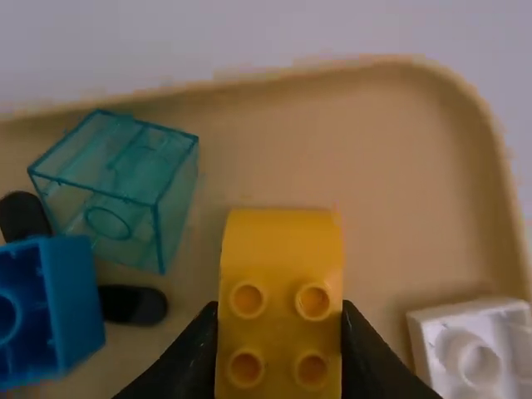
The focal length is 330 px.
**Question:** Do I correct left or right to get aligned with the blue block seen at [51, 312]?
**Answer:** left

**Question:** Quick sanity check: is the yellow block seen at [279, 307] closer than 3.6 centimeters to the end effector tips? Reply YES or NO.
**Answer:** YES

